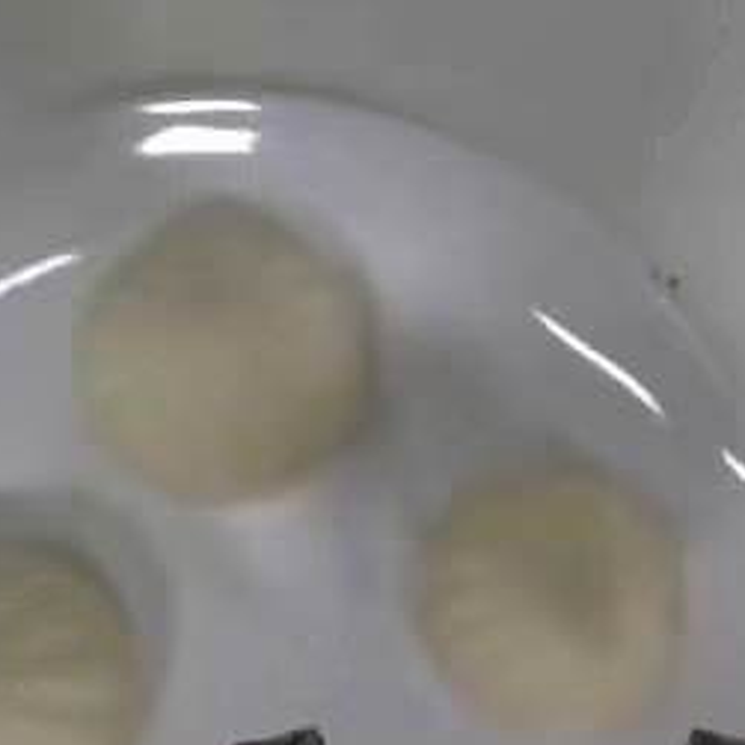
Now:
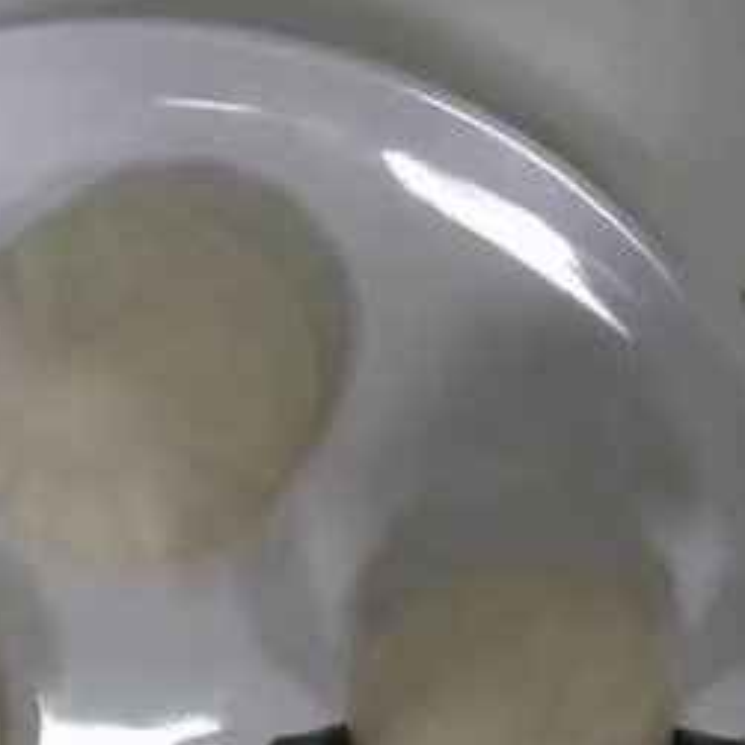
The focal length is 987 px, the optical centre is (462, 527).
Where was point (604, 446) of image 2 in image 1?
[577, 383]
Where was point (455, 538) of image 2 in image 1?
[475, 464]
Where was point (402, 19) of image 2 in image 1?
[383, 93]
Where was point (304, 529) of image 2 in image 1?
[359, 467]
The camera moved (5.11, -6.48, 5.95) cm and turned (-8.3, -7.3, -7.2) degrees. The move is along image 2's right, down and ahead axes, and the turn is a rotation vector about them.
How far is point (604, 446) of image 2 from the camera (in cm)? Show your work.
In image 1: (577, 383)
Lens distortion: small
Without the rotation = (577, 383) rotated by (8.3, 7.3, 7.2) degrees = (740, 252)
Shift in y = 252 - 446 = -194 px
Pixels from centre = 252 - 527 = -275 px
Depth = (focal length * move down - pixels from centre * move ahead) / shift = (987 * (-6.48) - (-275) * 5.95) / (-194) = (-6395.76 - (-1636.25)) / (-194) = -4759.51 / (-194) = 24.5 cm
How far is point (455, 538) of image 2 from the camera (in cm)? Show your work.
In image 1: (475, 464)
Lens distortion: small
Without the rotation = (475, 464) rotated by (8.3, 7.3, 7.2) degrees = (620, 327)
Shift in y = 327 - 538 = -211 px
Pixels from centre = 327 - 527 = -200 px
Depth = (focal length * move down - pixels from centre * move ahead) / shift = (987 * (-6.48) - (-200) * 5.95) / (-211) = (-6395.76 - (-1190)) / (-211) = -5205.76 / (-211) = 24.7 cm
